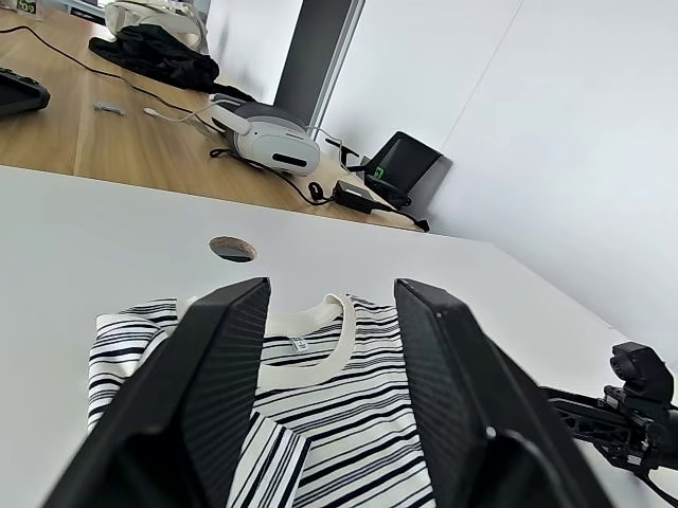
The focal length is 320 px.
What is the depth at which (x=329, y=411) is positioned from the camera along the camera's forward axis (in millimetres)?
228

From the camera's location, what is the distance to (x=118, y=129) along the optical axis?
531 millimetres

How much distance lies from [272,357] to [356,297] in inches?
5.79

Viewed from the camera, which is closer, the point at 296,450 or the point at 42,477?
the point at 42,477

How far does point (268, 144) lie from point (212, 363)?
0.61 metres

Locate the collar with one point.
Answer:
(307, 344)

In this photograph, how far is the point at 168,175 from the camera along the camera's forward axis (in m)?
0.47

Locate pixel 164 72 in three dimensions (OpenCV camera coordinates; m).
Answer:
(-0.533, -0.601, 0.966)

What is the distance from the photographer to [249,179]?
0.59 meters

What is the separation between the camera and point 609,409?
0.28 m

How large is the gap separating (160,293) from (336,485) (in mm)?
193

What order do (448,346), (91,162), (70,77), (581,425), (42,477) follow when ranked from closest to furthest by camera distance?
(448,346)
(42,477)
(581,425)
(91,162)
(70,77)

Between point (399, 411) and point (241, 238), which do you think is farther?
point (241, 238)

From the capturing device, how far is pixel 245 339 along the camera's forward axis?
80mm

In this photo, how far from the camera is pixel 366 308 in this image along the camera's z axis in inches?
14.17

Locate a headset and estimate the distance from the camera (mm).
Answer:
(266, 138), 601 mm

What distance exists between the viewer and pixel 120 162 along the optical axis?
17.42 inches

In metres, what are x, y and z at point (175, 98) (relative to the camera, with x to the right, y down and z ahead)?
(-0.427, -0.444, 0.825)

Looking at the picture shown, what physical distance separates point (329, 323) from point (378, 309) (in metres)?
0.08
